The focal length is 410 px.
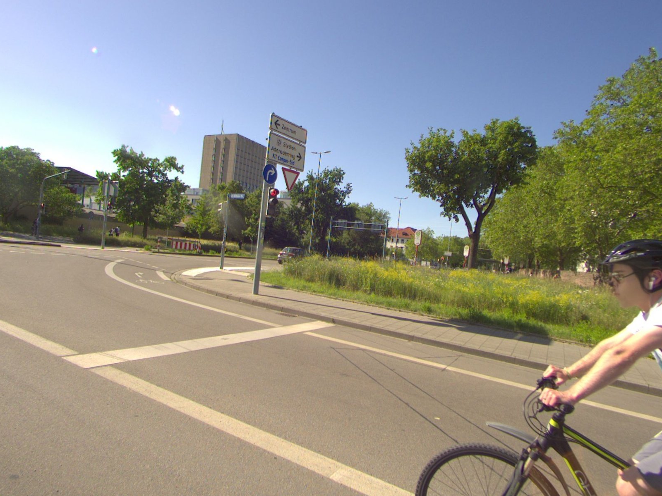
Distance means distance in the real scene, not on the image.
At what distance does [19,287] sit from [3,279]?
1.20 metres

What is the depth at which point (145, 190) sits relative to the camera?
49.5 meters

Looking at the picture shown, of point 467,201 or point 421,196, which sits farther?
point 421,196

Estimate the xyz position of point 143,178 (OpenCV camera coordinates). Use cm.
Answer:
(-2326, -829, 4983)

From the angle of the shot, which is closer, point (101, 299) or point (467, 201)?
point (101, 299)

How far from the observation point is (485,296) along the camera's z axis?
42.0ft

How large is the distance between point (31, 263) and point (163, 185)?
4387 cm

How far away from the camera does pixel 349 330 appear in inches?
359

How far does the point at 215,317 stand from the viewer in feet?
28.0

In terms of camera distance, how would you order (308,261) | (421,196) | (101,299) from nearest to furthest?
(101,299) → (308,261) → (421,196)

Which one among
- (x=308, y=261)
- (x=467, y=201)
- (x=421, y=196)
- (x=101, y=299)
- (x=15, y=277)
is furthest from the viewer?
(x=421, y=196)

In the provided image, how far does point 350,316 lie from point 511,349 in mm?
3706

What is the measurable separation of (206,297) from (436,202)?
61.5 ft

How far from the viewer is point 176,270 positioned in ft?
56.0

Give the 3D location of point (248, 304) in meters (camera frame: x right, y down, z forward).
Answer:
(-2.27, 1.51, 11.14)

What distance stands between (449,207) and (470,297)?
1354 centimetres

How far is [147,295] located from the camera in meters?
10.4

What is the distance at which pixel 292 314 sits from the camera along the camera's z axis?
10.4m

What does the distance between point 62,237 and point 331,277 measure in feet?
126

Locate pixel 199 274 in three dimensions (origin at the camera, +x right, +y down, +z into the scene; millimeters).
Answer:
(-5415, 1062, 16557)

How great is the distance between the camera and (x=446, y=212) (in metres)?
25.8

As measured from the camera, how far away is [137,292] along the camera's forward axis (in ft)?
34.8

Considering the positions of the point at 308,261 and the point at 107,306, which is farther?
the point at 308,261
